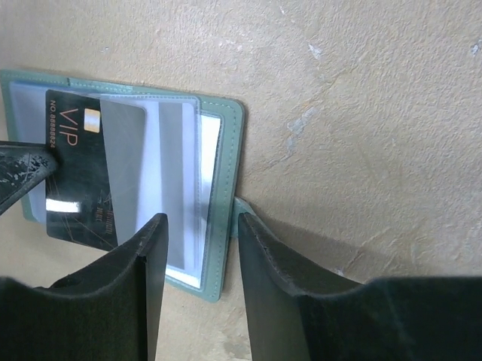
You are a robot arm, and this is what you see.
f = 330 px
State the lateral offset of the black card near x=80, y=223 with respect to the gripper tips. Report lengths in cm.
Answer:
Left 7.4 centimetres.
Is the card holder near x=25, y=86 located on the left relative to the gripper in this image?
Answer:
Yes.
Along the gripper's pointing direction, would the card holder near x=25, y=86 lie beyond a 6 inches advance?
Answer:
No.
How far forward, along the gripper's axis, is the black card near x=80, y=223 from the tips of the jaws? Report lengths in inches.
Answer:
About 0.9 inches.
